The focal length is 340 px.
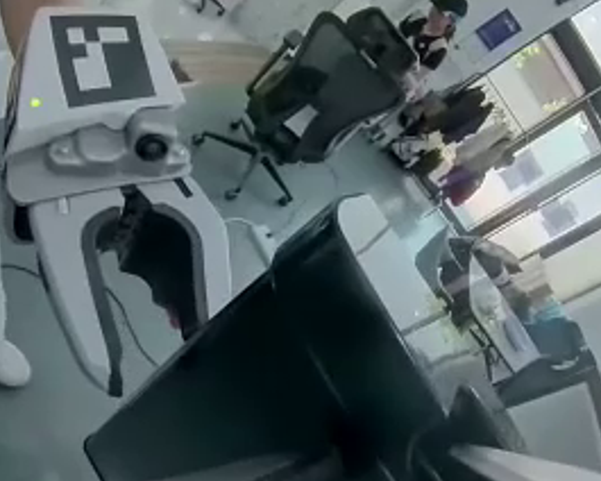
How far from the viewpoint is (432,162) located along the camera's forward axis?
13.025 ft

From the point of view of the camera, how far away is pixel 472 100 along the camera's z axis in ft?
11.16

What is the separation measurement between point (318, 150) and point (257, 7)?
3150 millimetres

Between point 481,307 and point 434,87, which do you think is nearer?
point 481,307

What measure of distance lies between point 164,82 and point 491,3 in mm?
4249

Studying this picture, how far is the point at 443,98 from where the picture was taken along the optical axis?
3623 mm

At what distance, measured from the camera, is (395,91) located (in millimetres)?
1448

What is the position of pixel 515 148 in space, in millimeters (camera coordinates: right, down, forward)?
(2629, -1240, 3704)

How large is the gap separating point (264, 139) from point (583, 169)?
4092 millimetres

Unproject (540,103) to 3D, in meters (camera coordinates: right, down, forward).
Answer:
(2.781, -1.771, 3.368)

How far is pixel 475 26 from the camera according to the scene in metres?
3.17

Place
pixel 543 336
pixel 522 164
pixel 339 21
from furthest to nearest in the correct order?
pixel 522 164
pixel 543 336
pixel 339 21

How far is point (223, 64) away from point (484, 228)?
12.263 ft

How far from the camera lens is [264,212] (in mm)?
2290

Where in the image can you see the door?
[273, 364]

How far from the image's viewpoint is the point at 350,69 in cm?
143.9

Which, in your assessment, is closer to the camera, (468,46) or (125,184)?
(125,184)

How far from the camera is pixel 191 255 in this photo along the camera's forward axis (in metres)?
0.23
